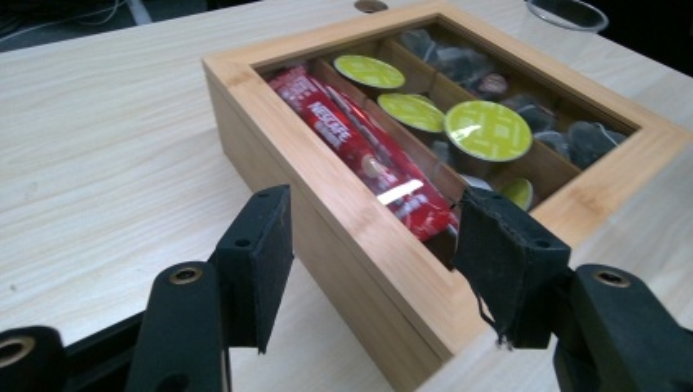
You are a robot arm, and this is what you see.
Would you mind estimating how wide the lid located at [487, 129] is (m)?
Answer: 0.053 metres
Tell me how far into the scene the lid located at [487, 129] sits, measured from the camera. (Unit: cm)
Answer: 21.9 centimetres
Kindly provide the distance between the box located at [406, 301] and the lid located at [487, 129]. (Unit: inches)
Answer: 5.2 inches
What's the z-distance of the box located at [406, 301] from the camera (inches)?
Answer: 5.5 inches
